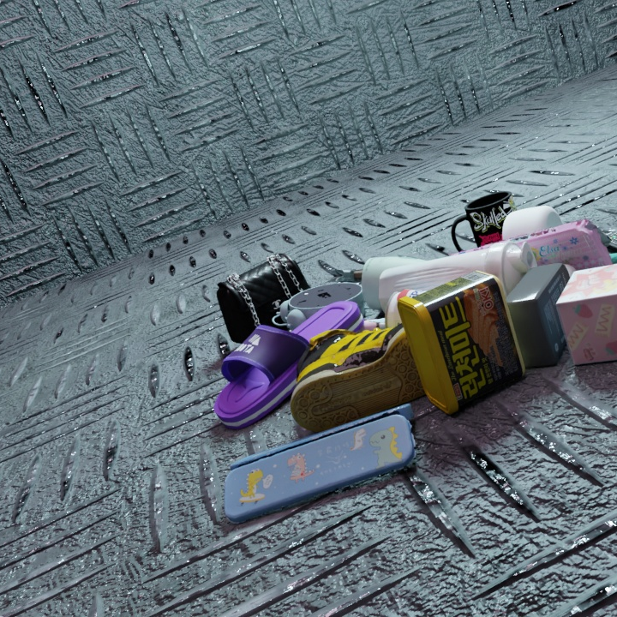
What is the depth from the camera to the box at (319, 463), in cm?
83.1
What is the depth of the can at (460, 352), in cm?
87.2
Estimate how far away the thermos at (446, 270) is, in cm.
105.7
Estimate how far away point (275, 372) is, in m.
1.058
